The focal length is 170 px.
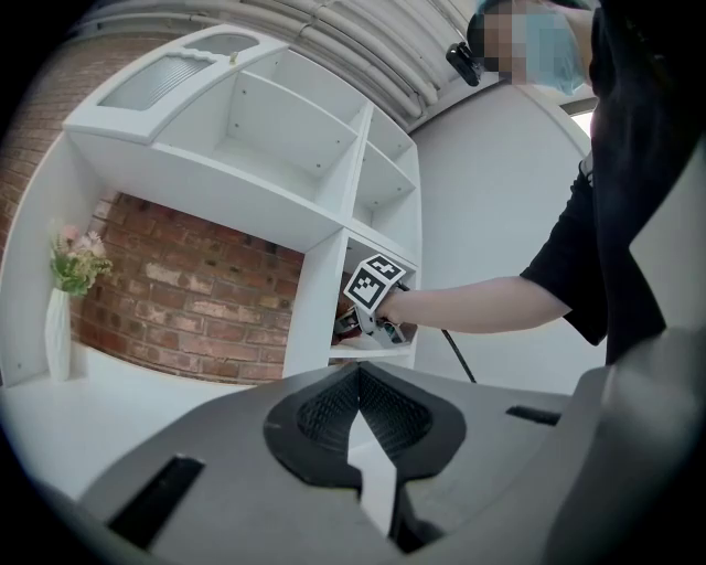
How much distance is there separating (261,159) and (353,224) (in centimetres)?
45.7

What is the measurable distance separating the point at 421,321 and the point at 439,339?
0.563m

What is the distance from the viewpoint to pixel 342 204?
34.9cm

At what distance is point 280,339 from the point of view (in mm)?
520

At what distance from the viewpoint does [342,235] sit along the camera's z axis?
339 millimetres

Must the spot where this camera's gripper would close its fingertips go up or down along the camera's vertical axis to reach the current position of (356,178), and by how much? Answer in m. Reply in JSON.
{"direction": "up", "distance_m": 0.311}

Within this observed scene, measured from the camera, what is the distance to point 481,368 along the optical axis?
52.0cm

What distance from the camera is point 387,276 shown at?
0.261 meters

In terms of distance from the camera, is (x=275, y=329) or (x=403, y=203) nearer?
(x=275, y=329)

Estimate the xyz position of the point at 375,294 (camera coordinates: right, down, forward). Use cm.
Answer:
(3.2, 2.2, 26.4)

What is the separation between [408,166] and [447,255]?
1.534 feet

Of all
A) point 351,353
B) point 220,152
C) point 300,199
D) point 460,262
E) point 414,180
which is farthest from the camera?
point 460,262

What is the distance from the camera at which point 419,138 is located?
3.794 ft

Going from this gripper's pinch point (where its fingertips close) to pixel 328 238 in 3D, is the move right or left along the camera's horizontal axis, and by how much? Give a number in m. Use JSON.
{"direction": "left", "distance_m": 0.074}

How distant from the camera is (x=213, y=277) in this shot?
0.415m

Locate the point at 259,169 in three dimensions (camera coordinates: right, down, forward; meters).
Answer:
(-0.327, -0.380, 0.462)

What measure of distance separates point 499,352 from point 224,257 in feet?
3.321

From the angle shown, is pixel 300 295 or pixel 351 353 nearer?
pixel 351 353

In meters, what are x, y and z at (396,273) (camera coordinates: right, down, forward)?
(0.069, -0.013, 0.277)

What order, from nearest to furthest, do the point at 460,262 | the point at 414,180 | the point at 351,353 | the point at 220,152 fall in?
the point at 351,353
the point at 220,152
the point at 414,180
the point at 460,262

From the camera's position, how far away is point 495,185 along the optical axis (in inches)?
24.22

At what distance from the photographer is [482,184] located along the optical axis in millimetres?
673

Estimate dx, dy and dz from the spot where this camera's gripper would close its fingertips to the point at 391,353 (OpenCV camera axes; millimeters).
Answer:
(82, 132, 288)

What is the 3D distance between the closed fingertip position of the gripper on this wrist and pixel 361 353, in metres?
0.250

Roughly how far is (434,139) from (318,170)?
112.9cm

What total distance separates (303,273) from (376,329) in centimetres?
28.5
